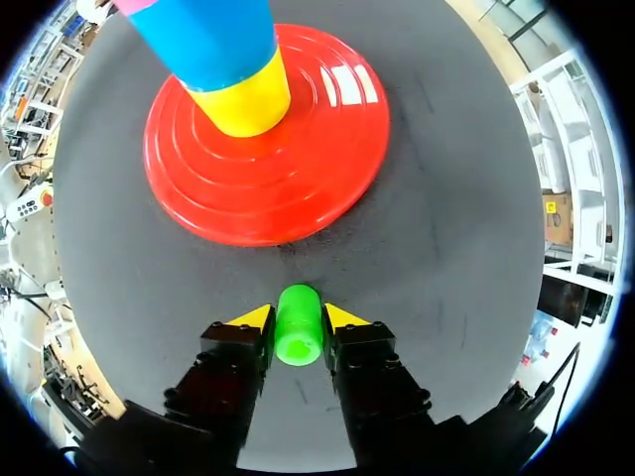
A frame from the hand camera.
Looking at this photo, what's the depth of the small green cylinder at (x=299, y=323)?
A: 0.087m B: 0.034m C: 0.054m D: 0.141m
A
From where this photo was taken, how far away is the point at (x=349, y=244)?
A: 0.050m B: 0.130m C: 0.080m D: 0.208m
B
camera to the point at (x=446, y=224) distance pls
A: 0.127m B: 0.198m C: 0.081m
A
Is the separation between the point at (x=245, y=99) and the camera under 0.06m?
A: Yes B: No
B
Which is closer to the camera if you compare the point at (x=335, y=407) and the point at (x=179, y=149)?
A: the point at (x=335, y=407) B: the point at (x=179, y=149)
B
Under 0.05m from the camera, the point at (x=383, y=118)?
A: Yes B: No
B
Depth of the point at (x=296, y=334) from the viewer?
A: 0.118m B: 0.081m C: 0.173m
B
